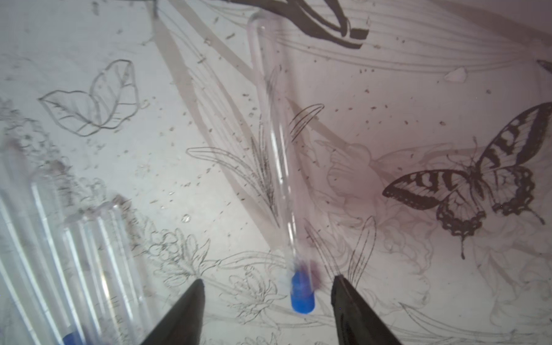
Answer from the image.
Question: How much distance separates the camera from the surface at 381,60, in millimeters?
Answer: 112 millimeters.

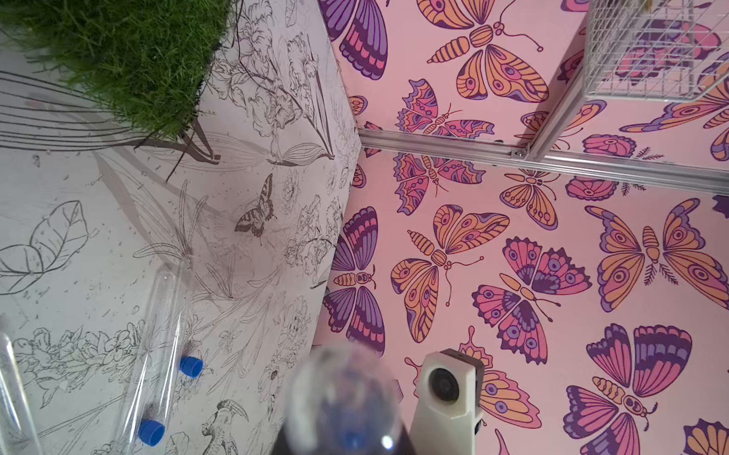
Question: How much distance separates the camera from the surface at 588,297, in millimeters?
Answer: 646 millimeters.

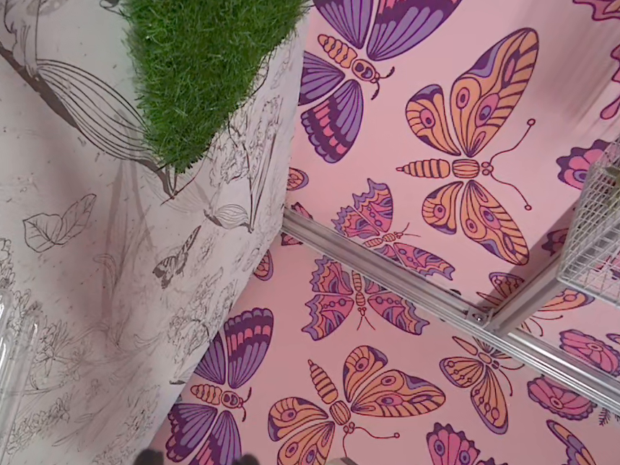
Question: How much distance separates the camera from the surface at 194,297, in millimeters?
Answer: 636 millimeters.

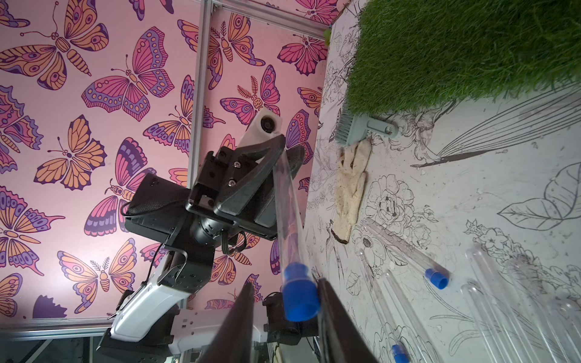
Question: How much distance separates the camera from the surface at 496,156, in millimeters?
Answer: 208 millimeters.

